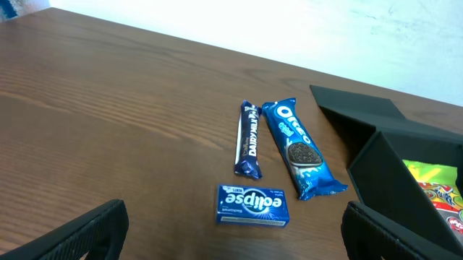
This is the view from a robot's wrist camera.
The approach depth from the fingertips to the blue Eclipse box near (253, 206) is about 11.5 centimeters.
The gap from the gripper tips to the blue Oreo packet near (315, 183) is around 20.1 centimeters.
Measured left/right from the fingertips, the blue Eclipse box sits 2.2 centimeters right.
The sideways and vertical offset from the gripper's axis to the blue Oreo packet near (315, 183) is 9.6 centimeters right and 10.2 centimeters down.
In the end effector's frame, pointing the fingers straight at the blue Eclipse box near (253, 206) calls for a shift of 2.2 centimeters right and 10.8 centimeters down.
